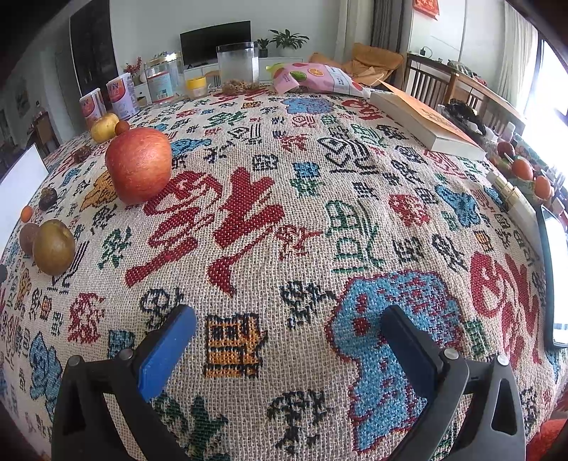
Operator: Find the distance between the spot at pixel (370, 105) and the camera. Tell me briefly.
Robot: 328 mm, roughly.
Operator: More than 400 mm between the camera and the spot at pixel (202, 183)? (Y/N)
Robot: N
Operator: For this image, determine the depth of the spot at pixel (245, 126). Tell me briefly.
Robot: Its depth is about 247 mm.
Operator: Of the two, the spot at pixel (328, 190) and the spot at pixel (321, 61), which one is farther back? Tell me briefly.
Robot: the spot at pixel (321, 61)
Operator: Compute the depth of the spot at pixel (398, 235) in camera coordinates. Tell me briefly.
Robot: It's roughly 143 mm from the lens.
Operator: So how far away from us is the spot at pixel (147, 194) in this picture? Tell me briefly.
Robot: 146 mm or so.
